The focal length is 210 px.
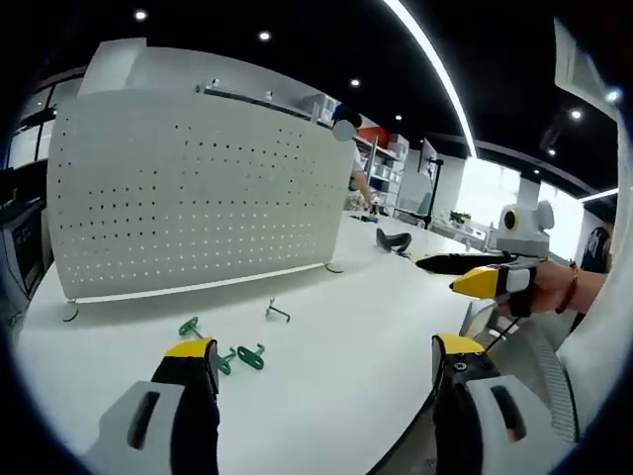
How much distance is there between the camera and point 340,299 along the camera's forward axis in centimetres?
46.1

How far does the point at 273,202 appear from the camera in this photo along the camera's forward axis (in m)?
0.432

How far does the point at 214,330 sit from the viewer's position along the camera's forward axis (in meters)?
0.285

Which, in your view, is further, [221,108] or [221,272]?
[221,272]

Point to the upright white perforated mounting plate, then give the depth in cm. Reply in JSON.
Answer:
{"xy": [189, 198], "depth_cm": 30.7}

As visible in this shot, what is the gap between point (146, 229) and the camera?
0.266 m

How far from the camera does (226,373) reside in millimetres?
213

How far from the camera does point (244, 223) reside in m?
0.403

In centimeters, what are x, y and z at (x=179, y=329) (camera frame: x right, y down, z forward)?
(-21.0, 12.8, 23.8)

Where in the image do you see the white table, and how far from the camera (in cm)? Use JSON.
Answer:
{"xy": [346, 327], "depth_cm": 36.8}

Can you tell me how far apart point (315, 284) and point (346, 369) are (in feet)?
0.848

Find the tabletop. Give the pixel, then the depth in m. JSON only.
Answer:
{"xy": [327, 336], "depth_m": 0.333}

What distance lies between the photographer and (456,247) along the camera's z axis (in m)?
1.311

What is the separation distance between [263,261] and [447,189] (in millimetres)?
5623

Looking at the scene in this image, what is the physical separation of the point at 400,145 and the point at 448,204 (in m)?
1.961

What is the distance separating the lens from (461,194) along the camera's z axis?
4461 mm

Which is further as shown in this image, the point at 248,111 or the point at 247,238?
the point at 247,238

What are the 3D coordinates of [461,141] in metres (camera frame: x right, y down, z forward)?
(3.448, -2.494, 3.860)

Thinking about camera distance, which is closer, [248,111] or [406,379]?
[406,379]

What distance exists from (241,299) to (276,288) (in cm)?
9.0
